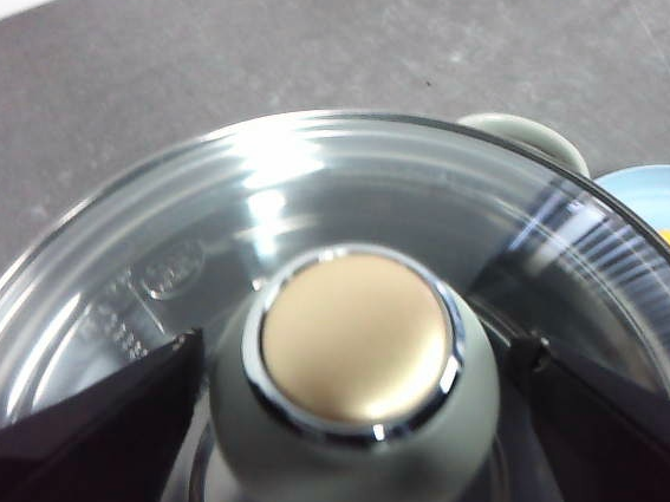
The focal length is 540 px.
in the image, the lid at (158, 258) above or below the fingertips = above
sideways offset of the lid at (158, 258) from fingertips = left by 7.6 cm
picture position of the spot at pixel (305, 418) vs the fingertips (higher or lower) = lower
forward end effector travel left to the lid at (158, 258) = 7.2 cm
